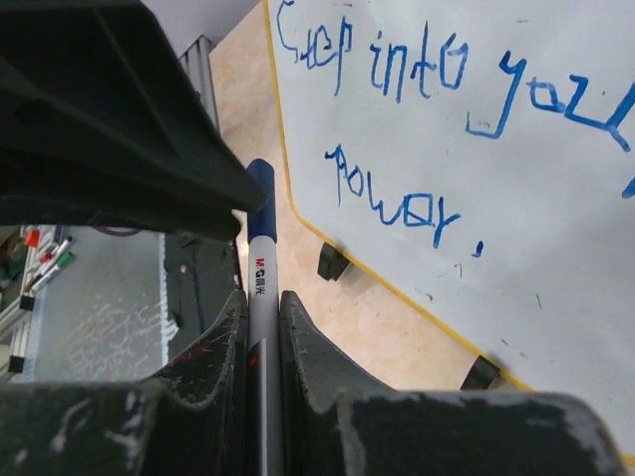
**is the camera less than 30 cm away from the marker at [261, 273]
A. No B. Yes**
B

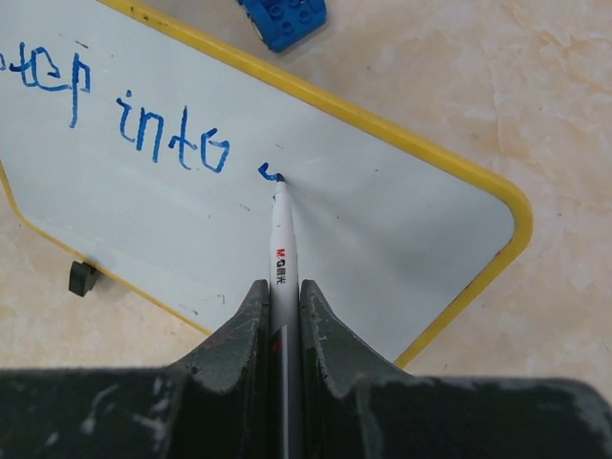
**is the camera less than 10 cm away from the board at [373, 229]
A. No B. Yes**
A

